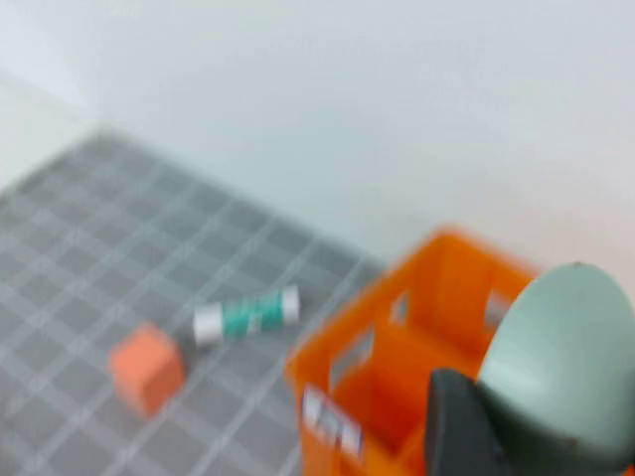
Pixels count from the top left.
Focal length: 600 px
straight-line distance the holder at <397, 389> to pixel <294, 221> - 24.1 centimetres
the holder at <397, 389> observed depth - 37.8 centimetres
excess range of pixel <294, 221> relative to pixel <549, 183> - 17.7 centimetres
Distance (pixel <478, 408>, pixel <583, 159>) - 32.2 centimetres
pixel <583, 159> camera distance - 37.8 centimetres
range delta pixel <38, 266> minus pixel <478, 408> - 44.3 centimetres
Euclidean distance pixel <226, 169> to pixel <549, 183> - 32.3 centimetres
